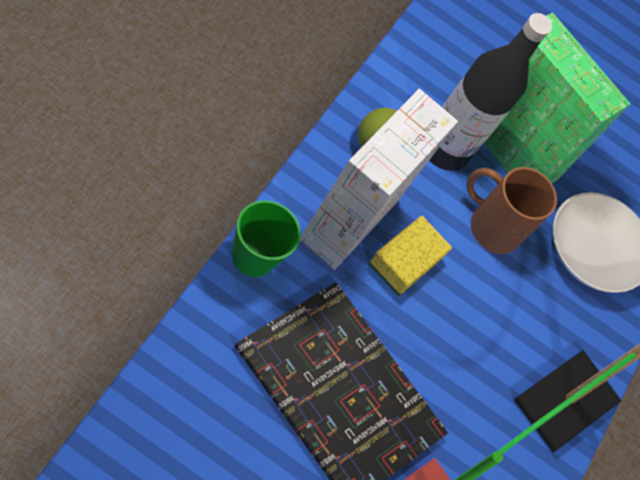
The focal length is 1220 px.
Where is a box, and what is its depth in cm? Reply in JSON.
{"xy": [377, 178], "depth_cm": 142.1}
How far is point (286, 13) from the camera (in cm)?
280.5
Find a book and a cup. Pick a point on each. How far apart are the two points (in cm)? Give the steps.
Book: at (341, 389), depth ≈ 151.1 cm
Cup: at (264, 237), depth ≈ 157.3 cm
Offset across the image ≈ 21.2 cm
Depth offset = 157.3 − 151.1 = 6.2 cm
Straight-line distance = √(offset across the image² + depth offset²) = √(21.2² + 6.2²) = 22.1 cm
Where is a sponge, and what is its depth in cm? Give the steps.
Location: (410, 255)
Opposite edges: (382, 278), (436, 232)
Span in the image = √((436 − 382)² + (278 − 232)²) = 71 px
True span ≈ 9.6 cm
Depth = focal length × true span ÷ span in the image = 1220 × 9.6 ÷ 71 = 165.0 cm
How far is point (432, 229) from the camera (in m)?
1.624
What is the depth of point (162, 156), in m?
2.543
